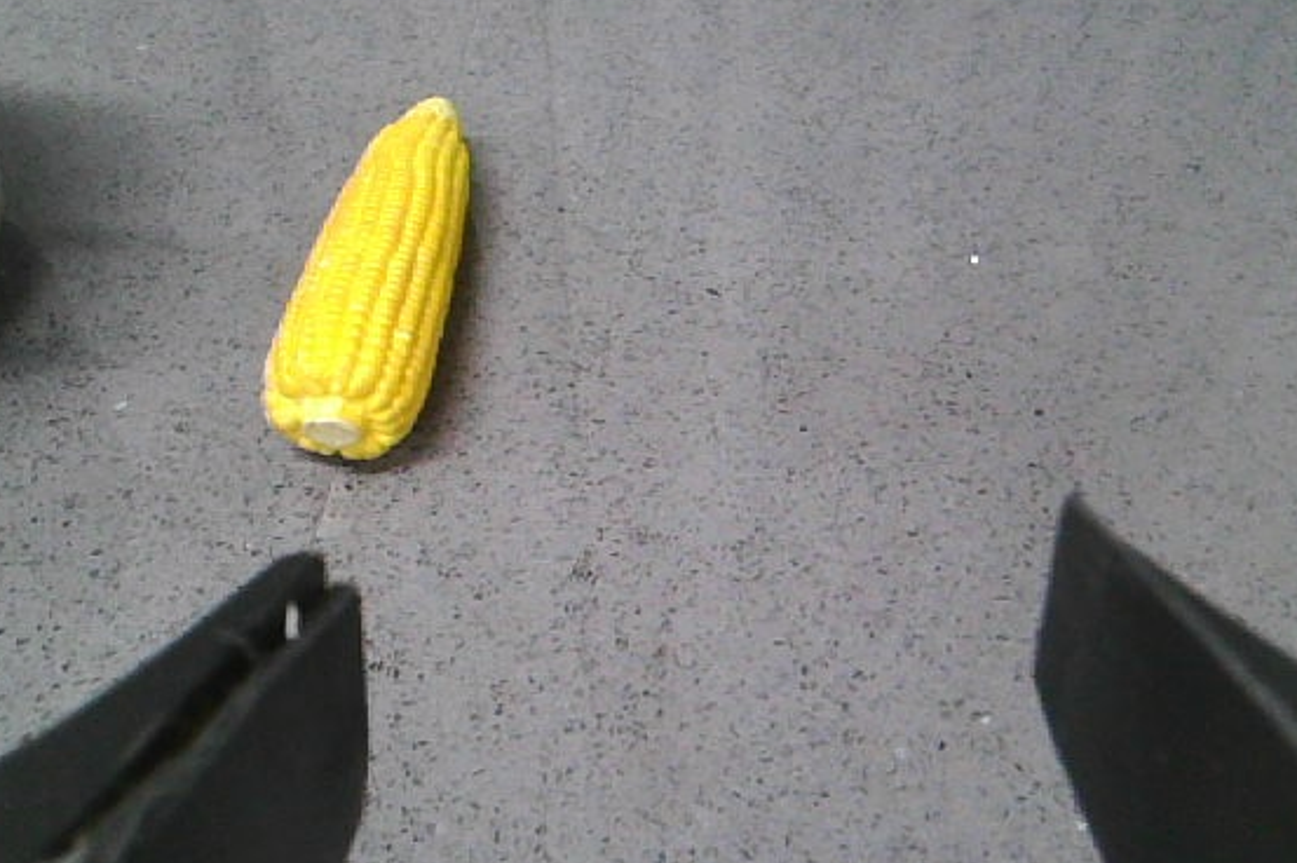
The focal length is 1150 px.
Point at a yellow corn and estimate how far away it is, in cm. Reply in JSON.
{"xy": [348, 367], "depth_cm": 35.5}
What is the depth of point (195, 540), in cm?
35.9
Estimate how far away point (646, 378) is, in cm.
41.2
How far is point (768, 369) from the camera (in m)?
0.42
